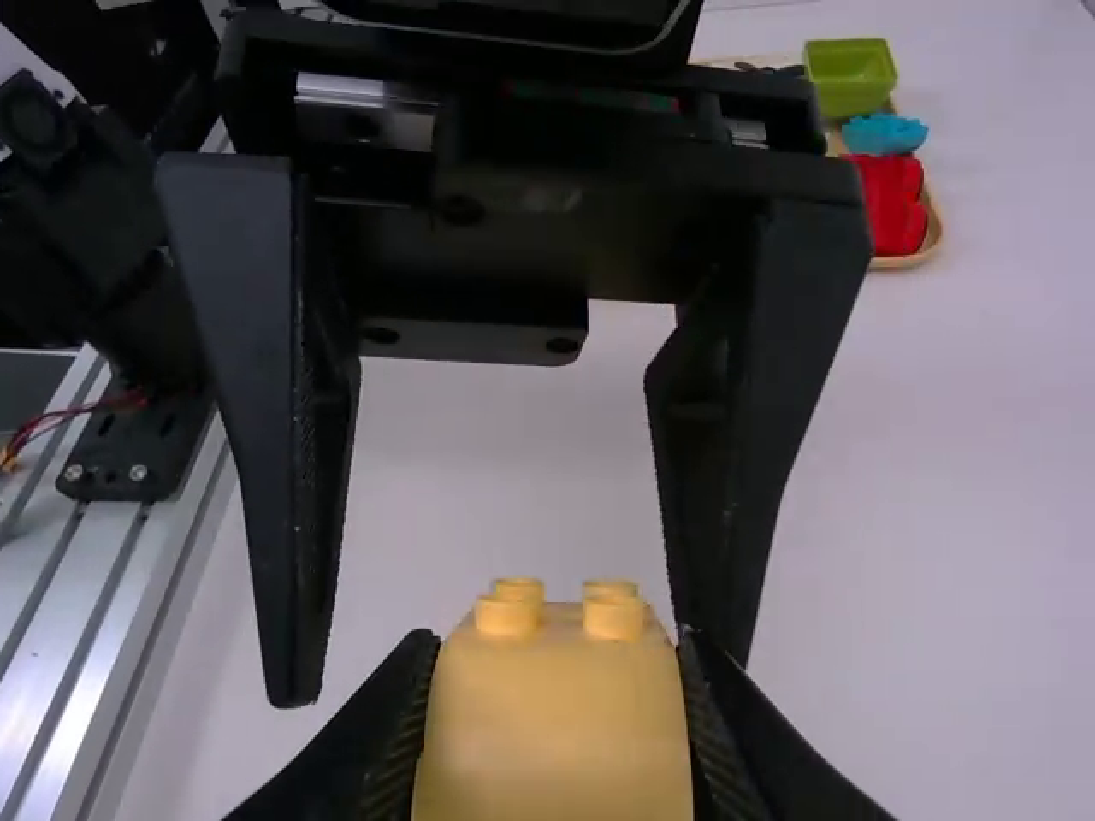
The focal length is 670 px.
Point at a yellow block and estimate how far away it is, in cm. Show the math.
Pixel: (556, 700)
Endpoints: (430, 699), (681, 699)
Apparent span = 681 − 430 = 251 px
True span ≈ 3.0 cm
Distance from the camera = focal length × true span ÷ apparent span = 670 × 3.0 ÷ 251 = 8.0 cm
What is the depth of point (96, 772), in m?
0.316
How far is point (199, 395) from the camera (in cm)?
39.7
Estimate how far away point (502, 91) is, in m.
0.104
